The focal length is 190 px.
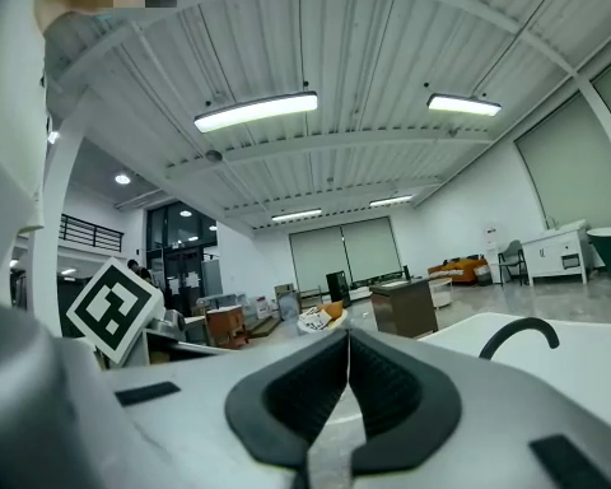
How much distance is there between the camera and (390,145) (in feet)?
9.134

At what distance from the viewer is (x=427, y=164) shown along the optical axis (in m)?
3.456

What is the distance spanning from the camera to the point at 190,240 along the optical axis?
21.647 ft

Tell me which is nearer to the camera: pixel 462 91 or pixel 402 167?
pixel 462 91

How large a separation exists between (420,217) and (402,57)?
5.059 m

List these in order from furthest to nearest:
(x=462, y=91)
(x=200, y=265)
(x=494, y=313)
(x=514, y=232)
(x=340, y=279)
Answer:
(x=200, y=265) → (x=340, y=279) → (x=514, y=232) → (x=462, y=91) → (x=494, y=313)

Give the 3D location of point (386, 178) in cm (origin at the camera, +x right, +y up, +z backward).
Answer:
(181.5, 151.3, -397.1)

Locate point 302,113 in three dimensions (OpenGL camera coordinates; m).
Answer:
(-0.095, 1.554, -2.045)

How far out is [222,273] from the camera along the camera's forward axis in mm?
5982

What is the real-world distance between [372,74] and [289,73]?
857 millimetres

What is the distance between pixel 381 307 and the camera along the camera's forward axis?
2.118 meters

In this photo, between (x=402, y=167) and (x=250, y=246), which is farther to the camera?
(x=250, y=246)

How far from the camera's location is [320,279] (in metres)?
5.581

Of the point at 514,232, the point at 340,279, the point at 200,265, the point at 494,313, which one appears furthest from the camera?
the point at 200,265

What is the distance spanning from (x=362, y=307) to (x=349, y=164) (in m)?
3.366

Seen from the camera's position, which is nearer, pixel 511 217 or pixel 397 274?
pixel 511 217

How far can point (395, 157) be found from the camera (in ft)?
10.217

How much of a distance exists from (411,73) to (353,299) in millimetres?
5437

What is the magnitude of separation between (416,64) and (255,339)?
16.331 ft

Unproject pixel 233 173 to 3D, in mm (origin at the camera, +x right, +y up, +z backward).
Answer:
(-1210, 1134, -3053)

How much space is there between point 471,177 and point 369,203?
8.477ft

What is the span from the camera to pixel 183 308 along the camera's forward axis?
6.505 m

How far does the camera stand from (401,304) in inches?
67.99
